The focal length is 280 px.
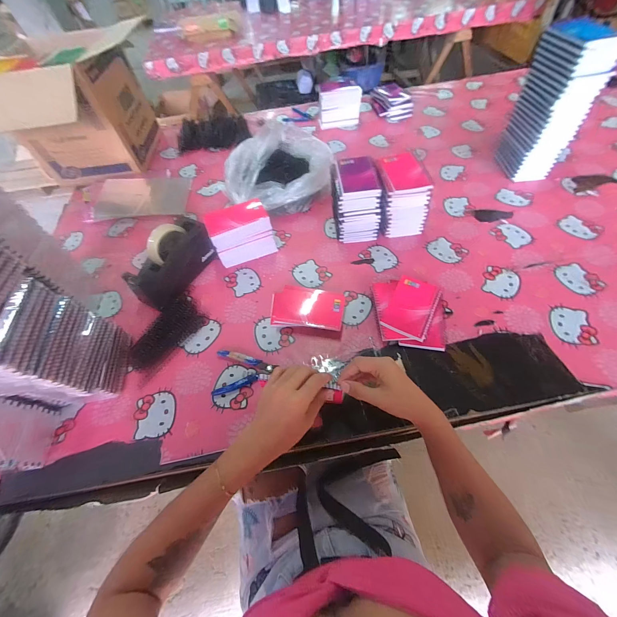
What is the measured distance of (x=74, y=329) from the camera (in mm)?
446

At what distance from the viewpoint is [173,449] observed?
46.0 cm

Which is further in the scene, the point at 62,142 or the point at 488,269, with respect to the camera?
the point at 62,142

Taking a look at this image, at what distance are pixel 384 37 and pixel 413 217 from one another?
1910 mm

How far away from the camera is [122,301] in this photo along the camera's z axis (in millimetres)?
652

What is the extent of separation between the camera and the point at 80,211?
813mm

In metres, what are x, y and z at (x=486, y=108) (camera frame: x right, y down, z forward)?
(0.658, -0.737, 1.024)

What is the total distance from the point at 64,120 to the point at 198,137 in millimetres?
392

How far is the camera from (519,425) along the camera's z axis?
1251 mm

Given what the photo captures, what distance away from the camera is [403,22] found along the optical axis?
1.727 metres

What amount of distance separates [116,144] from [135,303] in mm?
542

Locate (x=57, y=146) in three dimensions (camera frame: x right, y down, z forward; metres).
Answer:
(-0.757, -0.487, 0.836)

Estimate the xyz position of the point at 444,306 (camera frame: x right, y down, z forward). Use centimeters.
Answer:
(27.6, -0.4, 56.4)

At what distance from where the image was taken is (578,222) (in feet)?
2.145

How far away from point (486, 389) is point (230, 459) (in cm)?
42.5

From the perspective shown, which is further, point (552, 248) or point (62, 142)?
point (62, 142)

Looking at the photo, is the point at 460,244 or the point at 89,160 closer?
the point at 460,244

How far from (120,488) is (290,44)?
7.570 ft

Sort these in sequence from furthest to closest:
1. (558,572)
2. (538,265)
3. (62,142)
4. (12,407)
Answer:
(558,572) → (62,142) → (538,265) → (12,407)

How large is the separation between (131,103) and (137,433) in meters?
1.008

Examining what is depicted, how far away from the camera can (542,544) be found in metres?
1.081

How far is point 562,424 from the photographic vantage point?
1.230m

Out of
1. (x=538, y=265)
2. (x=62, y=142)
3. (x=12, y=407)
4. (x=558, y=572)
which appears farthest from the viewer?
(x=558, y=572)
